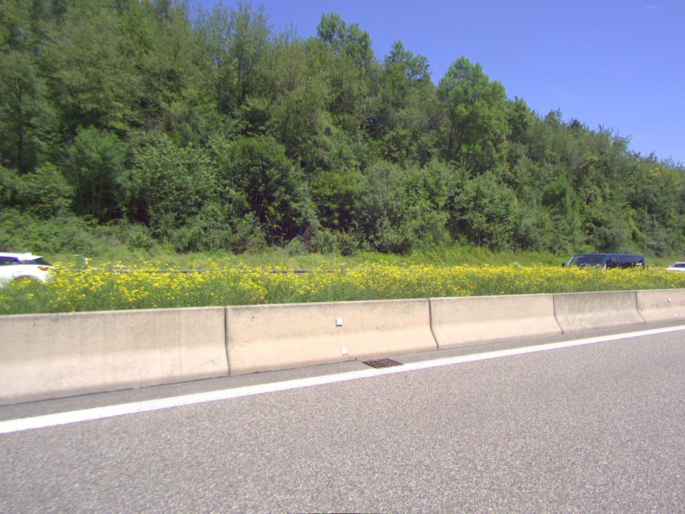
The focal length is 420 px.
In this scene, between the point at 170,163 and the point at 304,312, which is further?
the point at 170,163

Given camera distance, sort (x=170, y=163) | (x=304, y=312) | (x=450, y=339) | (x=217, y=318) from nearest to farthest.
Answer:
1. (x=217, y=318)
2. (x=304, y=312)
3. (x=450, y=339)
4. (x=170, y=163)

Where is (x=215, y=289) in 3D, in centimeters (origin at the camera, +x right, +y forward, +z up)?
(-182, 602, -45)

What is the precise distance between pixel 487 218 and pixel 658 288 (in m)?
32.4

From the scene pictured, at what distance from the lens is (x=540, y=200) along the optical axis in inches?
2359

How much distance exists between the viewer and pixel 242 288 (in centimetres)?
580

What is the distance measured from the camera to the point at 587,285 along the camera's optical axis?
10265 mm

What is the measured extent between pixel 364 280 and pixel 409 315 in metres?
0.98

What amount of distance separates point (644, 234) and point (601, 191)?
1029 cm

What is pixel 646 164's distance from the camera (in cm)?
7676

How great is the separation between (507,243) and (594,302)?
46.5 m

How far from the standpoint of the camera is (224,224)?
3288 centimetres

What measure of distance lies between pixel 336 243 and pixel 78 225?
1919 cm

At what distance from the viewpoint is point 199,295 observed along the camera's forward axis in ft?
18.6

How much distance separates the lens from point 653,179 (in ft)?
252

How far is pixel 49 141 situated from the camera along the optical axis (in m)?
34.1

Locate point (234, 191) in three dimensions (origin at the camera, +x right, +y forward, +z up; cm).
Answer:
(-836, 3256, 484)

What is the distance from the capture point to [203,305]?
536 cm

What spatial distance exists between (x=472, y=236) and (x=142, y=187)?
122 feet

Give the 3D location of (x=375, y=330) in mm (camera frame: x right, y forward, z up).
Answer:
(524, 6667, -1113)

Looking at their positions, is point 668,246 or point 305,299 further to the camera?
point 668,246

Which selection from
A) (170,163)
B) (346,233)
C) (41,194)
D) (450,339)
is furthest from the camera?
(346,233)

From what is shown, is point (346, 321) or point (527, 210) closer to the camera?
point (346, 321)
